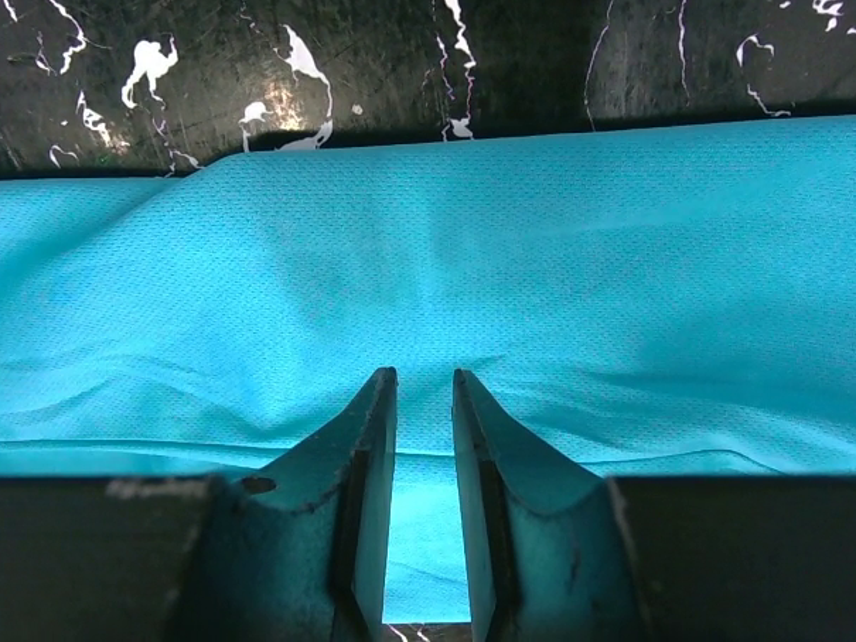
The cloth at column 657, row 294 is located 7.5 centimeters from the end effector's fingertips.
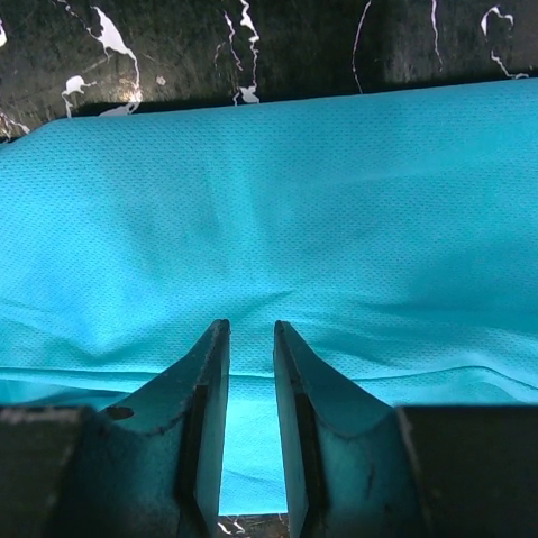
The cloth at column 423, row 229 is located 7.0 centimeters from the end effector's fingertips.
